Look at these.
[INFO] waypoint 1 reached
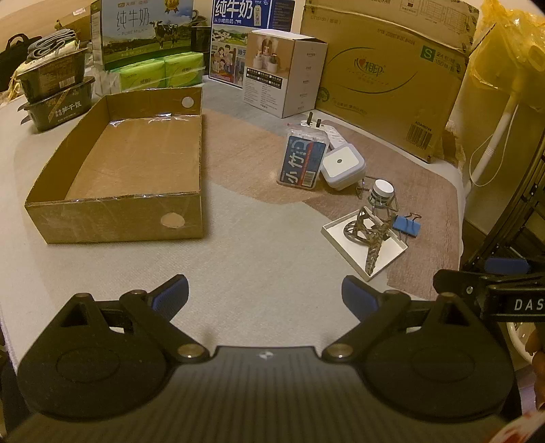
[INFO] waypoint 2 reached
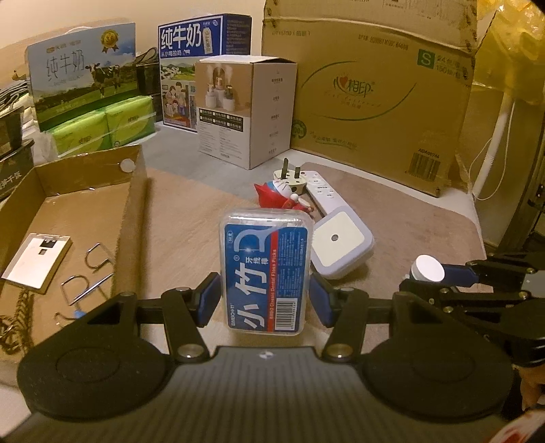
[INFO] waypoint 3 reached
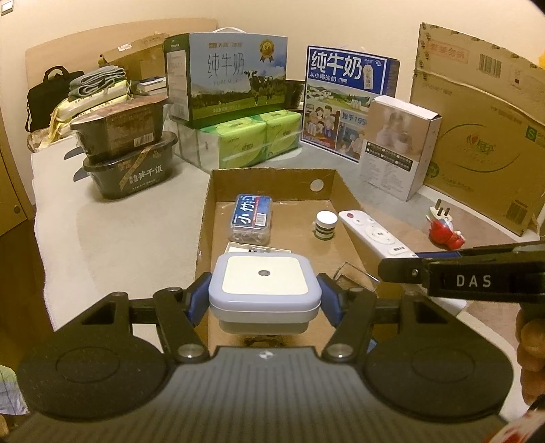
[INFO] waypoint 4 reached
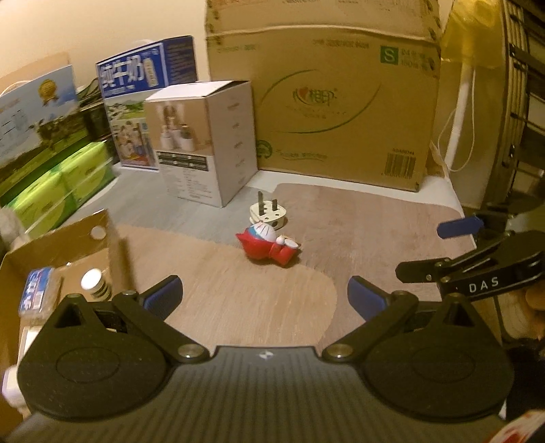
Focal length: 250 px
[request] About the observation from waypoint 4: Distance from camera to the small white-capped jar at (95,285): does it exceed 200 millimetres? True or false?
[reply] true
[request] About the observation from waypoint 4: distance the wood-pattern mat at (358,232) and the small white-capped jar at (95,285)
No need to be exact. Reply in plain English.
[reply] Straight-line distance, the wood-pattern mat at (358,232) to the small white-capped jar at (95,285): 352 millimetres.
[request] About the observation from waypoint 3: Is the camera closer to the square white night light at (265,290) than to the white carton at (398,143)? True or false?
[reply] true
